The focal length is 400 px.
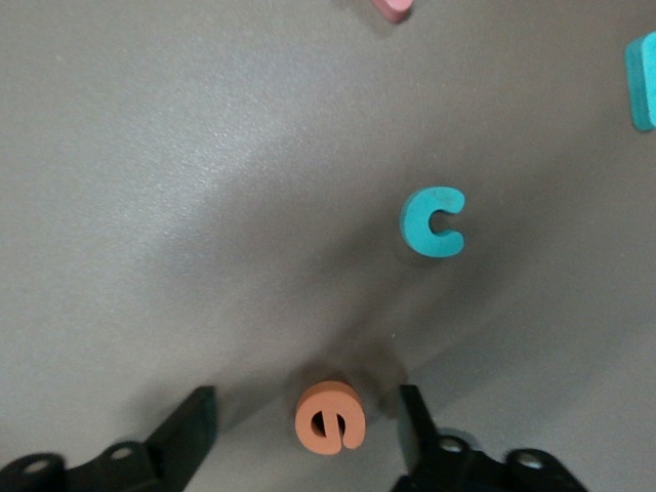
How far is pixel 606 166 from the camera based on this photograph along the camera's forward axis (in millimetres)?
145

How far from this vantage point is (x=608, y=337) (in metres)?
0.154

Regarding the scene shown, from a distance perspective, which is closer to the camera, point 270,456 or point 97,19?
point 97,19

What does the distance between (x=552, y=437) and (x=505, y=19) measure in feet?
0.519

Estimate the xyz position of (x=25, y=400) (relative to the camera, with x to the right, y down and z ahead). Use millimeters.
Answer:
(-109, 53, 140)

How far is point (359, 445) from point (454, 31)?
0.491 feet

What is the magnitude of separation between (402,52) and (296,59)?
36 mm

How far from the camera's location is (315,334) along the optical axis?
0.145 metres

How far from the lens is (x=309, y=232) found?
0.140m

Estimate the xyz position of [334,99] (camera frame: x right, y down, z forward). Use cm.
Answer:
(0.1, -5.1, 13.4)

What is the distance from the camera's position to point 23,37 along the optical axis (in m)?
0.125

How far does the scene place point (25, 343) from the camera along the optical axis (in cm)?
13.8

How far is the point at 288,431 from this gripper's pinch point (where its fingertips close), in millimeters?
17

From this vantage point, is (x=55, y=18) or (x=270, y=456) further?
(x=270, y=456)

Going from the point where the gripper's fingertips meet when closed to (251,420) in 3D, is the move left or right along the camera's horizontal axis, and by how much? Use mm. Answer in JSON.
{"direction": "left", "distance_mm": 19}

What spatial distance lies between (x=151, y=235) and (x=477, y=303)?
0.392 ft

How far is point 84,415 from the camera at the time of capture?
143 millimetres

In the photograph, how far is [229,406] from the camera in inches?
5.75

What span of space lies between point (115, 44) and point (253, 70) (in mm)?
45

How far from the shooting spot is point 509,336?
151mm

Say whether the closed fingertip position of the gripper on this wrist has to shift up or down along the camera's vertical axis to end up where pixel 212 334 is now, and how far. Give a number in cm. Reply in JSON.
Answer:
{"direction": "up", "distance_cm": 3.2}

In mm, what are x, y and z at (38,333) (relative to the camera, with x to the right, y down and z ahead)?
(-102, 29, 137)

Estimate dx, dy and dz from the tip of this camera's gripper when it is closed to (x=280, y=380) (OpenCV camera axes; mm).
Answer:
(-8, -14, -18)

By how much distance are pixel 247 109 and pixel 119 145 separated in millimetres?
44
